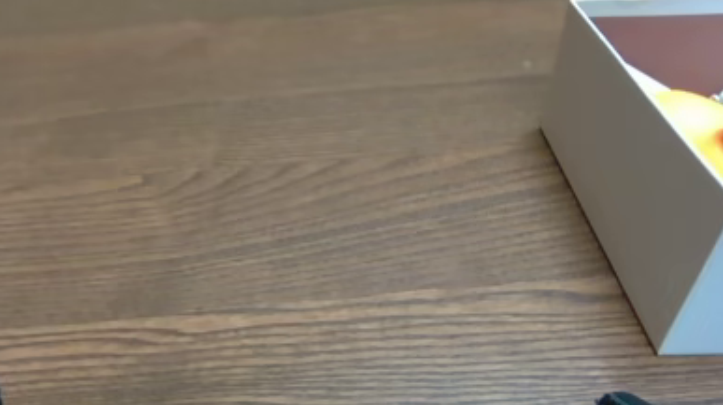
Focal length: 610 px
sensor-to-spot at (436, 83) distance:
0.49m
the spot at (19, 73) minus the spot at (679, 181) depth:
0.23m
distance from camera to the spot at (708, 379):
0.28m
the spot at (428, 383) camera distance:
0.28m
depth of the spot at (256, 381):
0.27m
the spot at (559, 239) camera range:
0.35m
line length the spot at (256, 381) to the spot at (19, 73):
0.38m
